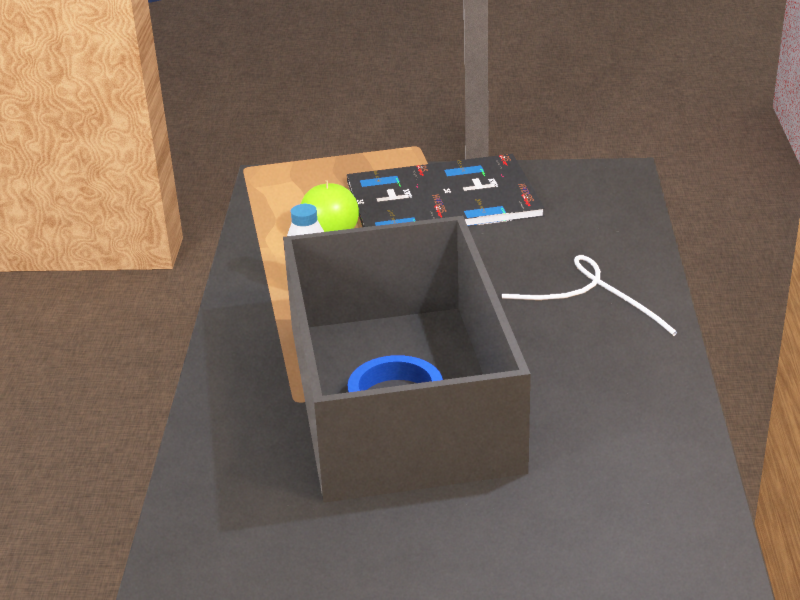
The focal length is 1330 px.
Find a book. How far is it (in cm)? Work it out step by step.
Position in the image: (446, 192)
Opposite edges: (358, 206), (530, 185)
Apparent size = sqrt((530 - 358)^2 + (206 - 185)^2) = 173 px
Physical size: about 22.8 cm
Depth = focal length * physical size / apparent size = 1330 * 22.8 / 173 = 175.3 cm
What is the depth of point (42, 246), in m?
3.039
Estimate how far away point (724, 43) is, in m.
4.046
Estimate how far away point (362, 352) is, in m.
1.456
